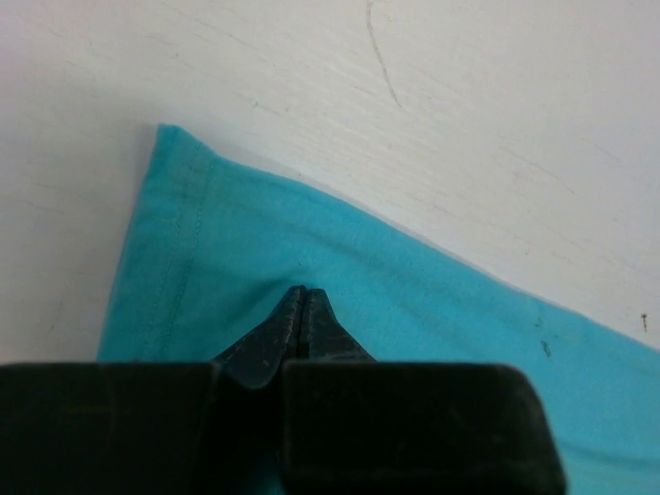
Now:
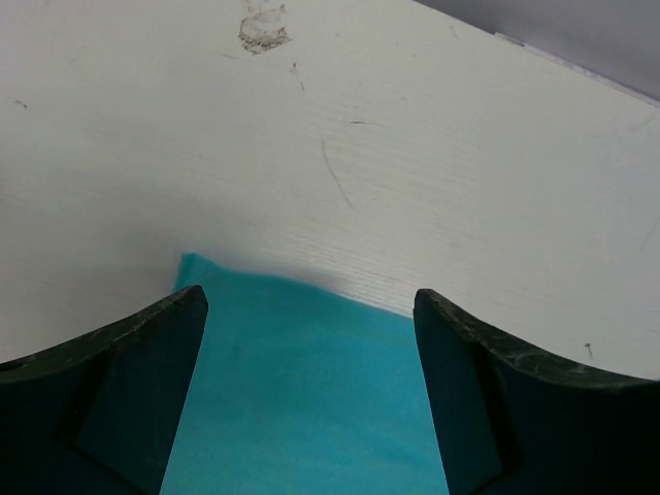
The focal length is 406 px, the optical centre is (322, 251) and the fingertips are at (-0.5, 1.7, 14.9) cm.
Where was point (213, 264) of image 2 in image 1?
[205, 147]
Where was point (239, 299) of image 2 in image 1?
[240, 204]
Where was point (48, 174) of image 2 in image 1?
out of view
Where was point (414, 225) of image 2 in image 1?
[473, 141]
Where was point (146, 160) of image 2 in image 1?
out of view
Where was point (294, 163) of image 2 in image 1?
[327, 25]
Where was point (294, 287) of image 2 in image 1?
[316, 199]
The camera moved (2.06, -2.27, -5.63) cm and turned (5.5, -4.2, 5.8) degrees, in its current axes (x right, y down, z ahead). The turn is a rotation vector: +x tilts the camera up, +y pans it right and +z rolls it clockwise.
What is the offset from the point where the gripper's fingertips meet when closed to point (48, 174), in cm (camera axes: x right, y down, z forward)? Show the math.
Match in image 1: out of view, so can't triangulate
Depth by eye ≈ 18.7 cm
Right of the camera ≈ -12.8 cm
Down from the camera ≈ -3.6 cm
Offset = (right, down, depth) − fingertips = (-12.8, -3.6, 18.7) − (-0.5, 1.7, 14.9) = (-12.3, -5.3, 3.8) cm
Between the fingers? no
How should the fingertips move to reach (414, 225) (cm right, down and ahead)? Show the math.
Match in image 1: (473, 141)
Lens distortion: small
Corrected for the turn = (473, 141) rotated by (-5.5, 4.2, -5.8) degrees = (494, 163)
Disparity in x = 494 − 414 = 80 px
Pixels from centre = 494 − 322 = 172 px
Depth = (focal length × move right − pixels from centre × move ahead) / disparity = (406 × 2.06 − 172 × (-5.63)) / 80 = (836.36 − (-968.36)) / 80 = 1804.72 / 80 = 22.6 cm
Right of the camera = (x − centre x) × depth / focal length = (414 − 322) × 22.6 / 406 = 5.1 cm
Down from the camera = (y − centre y) × depth / focal length = (225 − 251) × 22.6 / 406 = -1.4 cm
Offset = (right, down, depth) − fingertips = (5.1, -1.4, 22.6) − (-0.5, 1.7, 14.9) = (5.6, -3.1, 7.7) cm
Between the fingers? no
